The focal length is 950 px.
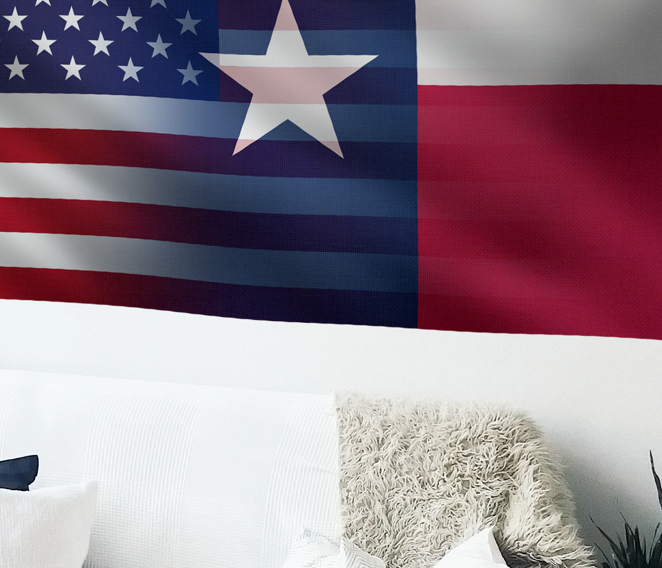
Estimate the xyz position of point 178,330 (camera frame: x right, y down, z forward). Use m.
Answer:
(-0.36, 0.11, 2.25)

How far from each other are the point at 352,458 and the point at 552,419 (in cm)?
49

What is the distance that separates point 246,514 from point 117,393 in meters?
0.41

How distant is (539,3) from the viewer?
6.65 feet

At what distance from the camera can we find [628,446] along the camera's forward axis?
210cm

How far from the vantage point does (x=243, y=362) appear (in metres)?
2.23

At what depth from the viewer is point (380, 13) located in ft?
6.83

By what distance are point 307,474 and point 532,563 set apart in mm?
462

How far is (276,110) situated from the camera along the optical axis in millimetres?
2141

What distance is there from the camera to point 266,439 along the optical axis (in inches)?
78.1

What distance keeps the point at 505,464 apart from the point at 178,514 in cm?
67

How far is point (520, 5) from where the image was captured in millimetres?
2034

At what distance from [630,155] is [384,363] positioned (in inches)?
27.3

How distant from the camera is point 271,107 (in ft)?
7.03

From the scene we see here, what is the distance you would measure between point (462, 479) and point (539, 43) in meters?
0.92

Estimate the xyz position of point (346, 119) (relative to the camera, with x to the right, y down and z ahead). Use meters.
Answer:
(0.03, -0.37, 2.11)

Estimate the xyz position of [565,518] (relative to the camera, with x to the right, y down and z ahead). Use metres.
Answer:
(0.44, 0.44, 1.84)

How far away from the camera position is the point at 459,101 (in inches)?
81.6
